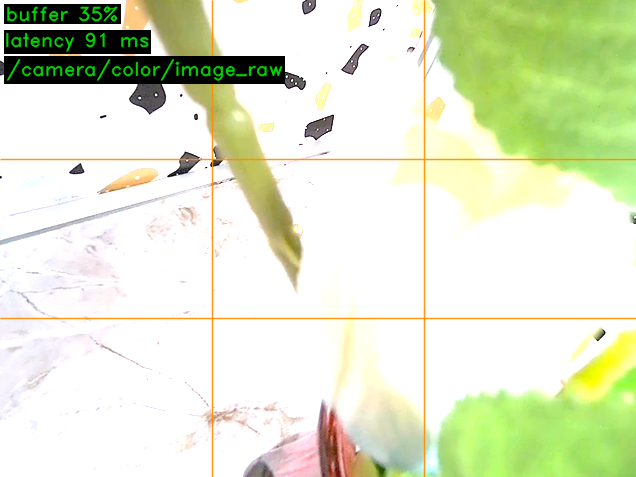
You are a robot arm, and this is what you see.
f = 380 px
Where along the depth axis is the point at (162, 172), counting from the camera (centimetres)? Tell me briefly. Looks like 44.4 centimetres.
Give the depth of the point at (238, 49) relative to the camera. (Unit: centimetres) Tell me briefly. Estimated at 40.6 centimetres.
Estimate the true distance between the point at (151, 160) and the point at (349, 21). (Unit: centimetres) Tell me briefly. roughly 28.0 centimetres
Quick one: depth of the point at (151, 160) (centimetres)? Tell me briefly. Approximately 42.3 centimetres.
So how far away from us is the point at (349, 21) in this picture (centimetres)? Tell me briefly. Close to 48.0 centimetres.
